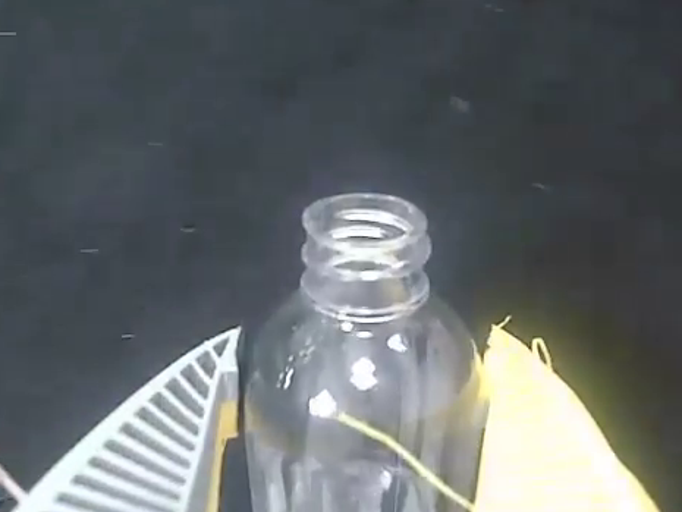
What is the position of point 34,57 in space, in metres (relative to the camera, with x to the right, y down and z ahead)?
(-0.108, -0.070, 0.238)

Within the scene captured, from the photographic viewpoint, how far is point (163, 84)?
0.228 meters

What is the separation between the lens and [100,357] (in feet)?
0.765

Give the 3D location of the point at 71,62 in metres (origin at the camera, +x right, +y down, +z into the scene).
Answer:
(-0.094, -0.067, 0.235)

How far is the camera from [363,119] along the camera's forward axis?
211 millimetres

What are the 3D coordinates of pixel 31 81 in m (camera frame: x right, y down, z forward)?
(-0.109, -0.062, 0.239)

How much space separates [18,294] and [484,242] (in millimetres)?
167

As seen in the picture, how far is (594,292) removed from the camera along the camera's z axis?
194 millimetres

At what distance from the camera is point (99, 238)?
0.235 metres

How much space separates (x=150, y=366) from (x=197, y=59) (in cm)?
10.5

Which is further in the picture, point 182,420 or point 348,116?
point 348,116

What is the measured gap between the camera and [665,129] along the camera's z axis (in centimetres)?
19.2

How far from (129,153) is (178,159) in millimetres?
18

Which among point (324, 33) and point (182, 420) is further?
point (324, 33)

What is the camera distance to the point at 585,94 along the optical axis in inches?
7.75

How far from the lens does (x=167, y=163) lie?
0.749 ft

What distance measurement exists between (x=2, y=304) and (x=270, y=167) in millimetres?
114

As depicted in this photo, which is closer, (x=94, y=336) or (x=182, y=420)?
(x=182, y=420)

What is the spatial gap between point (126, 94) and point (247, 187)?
5.4 centimetres

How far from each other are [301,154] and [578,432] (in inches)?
5.49

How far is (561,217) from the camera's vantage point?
19.7 cm
